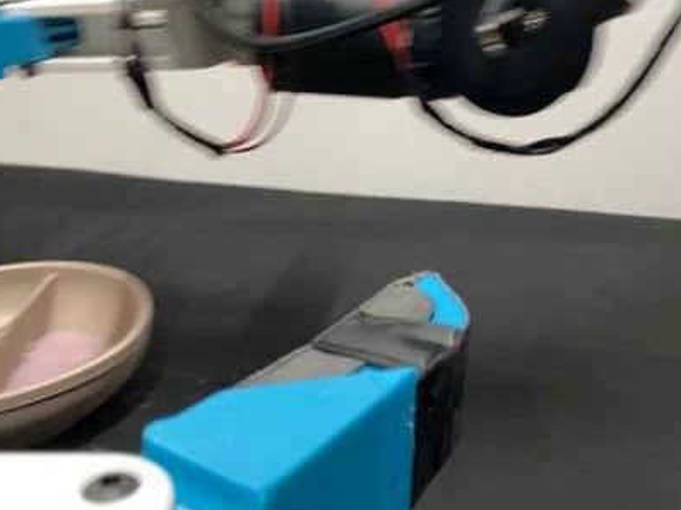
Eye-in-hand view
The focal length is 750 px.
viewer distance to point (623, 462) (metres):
0.404
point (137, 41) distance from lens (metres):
0.320
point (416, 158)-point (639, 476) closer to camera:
point (639, 476)
